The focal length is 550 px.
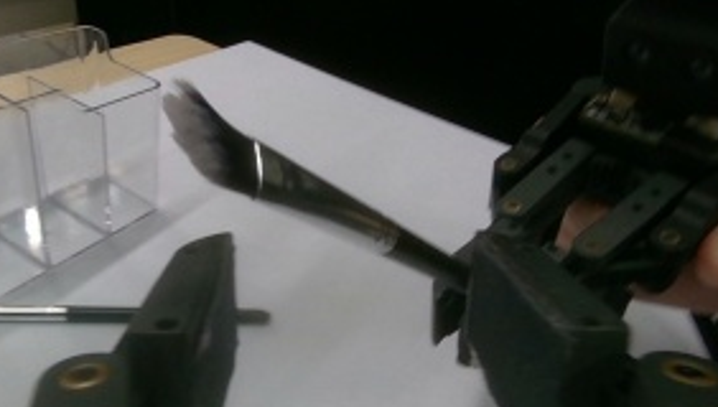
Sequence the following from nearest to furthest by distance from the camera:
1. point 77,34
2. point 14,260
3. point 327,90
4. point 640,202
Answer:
point 640,202, point 14,260, point 77,34, point 327,90

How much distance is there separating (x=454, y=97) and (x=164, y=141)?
2.101 feet

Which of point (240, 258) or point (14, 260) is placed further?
point (240, 258)

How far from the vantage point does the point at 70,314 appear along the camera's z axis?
0.253 metres

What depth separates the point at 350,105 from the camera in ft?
1.767

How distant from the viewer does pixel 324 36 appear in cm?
105.9

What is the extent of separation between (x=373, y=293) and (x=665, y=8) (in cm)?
20.0

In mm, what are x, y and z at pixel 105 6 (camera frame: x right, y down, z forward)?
(-580, -451, 1237)

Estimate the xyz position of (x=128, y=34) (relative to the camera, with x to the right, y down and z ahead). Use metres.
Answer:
(-0.544, -0.399, 1.279)

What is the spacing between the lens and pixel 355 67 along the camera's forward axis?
1.044 m

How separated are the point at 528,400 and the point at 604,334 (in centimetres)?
1.5

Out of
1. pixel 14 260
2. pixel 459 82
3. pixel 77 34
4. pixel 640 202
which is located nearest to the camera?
pixel 640 202

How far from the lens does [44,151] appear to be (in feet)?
0.798

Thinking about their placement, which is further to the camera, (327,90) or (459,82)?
(459,82)

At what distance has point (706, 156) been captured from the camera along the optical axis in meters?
0.188

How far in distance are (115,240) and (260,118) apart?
0.202 metres

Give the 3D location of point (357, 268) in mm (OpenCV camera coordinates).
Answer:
(-2, 40, 341)

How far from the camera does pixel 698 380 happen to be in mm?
71

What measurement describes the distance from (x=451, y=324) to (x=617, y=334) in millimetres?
98

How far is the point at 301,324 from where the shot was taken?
29.1cm

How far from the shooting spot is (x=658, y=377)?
0.231ft

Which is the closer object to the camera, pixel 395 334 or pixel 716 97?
pixel 716 97

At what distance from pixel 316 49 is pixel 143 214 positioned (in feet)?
2.647
